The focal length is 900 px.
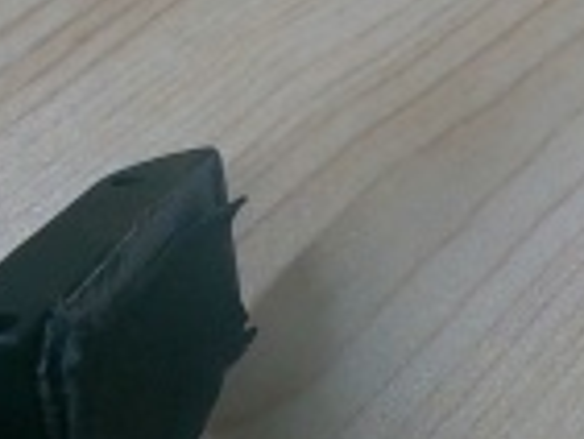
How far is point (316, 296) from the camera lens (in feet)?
0.351

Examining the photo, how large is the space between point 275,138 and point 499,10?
0.112 ft

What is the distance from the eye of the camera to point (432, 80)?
11.5 centimetres

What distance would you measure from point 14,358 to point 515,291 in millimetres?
55

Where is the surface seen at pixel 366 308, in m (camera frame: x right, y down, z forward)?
(0.009, 0.010, 0.105)

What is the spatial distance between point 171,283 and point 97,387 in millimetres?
14

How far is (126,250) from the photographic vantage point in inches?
3.10

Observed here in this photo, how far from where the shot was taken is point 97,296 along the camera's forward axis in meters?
0.074

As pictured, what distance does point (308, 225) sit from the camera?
11.1 cm

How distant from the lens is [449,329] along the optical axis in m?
0.102

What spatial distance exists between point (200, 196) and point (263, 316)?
0.073ft

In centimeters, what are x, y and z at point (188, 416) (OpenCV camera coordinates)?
(-0.9, 1.8, 8.7)

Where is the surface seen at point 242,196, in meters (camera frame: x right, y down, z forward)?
(-0.005, -0.003, 0.115)

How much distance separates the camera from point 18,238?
120 mm

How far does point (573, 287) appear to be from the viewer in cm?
10.0

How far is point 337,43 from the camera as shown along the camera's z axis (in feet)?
0.397
